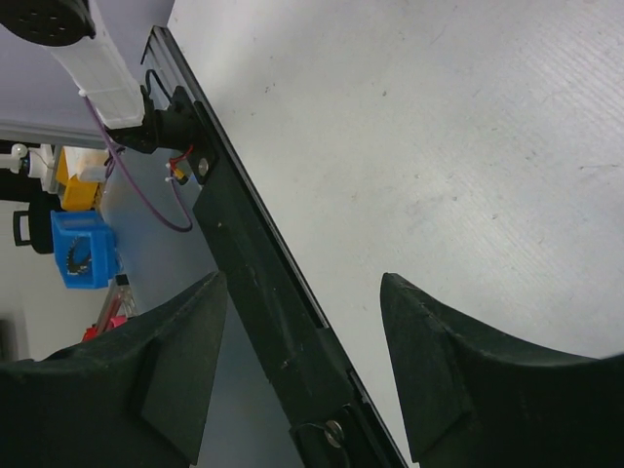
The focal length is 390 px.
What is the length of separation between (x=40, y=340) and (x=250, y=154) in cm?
239.0

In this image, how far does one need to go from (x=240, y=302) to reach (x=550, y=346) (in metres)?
0.414

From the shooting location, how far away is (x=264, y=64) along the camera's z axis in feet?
1.734

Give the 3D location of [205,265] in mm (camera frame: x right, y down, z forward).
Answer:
(-180, 57, 659)

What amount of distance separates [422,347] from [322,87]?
0.405 metres

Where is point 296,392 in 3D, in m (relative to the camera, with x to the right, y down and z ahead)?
(-0.017, 0.207, 0.495)

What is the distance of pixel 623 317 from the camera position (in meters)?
0.254

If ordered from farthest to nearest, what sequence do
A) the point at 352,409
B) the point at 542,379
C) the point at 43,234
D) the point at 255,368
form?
the point at 43,234 → the point at 255,368 → the point at 352,409 → the point at 542,379

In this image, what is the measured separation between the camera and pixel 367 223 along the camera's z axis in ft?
1.336

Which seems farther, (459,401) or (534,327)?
(534,327)

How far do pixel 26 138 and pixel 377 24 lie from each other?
0.786 m

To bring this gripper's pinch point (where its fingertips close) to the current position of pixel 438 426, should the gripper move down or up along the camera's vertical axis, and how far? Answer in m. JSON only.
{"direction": "down", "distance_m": 0.025}

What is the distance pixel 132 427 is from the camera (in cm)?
7.0

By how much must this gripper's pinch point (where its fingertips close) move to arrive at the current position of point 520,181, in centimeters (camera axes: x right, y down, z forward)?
(16.7, -5.8, 14.9)

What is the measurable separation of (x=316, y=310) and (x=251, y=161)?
23.5cm

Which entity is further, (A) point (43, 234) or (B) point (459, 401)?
(A) point (43, 234)

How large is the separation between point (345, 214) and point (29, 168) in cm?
148.3

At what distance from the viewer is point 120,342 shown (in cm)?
8.1

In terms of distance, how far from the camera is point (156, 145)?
623 millimetres

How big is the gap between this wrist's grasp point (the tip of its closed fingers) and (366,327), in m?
0.283

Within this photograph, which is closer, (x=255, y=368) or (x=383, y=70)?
(x=383, y=70)

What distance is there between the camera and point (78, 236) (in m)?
0.999

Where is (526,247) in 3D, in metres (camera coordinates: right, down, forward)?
(0.168, 0.011, 0.296)

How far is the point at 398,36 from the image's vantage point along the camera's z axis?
0.373 m

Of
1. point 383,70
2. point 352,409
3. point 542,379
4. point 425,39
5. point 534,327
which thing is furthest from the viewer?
point 352,409

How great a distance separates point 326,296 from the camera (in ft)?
1.486

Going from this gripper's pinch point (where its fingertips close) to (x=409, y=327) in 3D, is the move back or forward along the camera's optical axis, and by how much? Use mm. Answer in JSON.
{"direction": "back", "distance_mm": 39}
